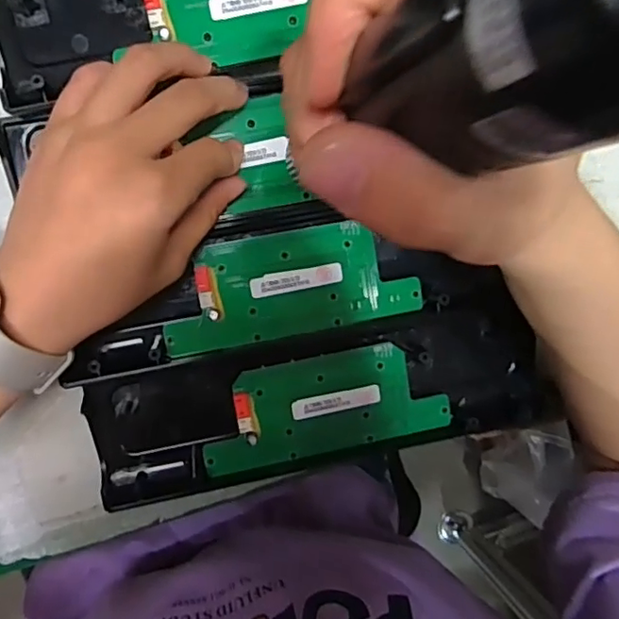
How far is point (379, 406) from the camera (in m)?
0.30
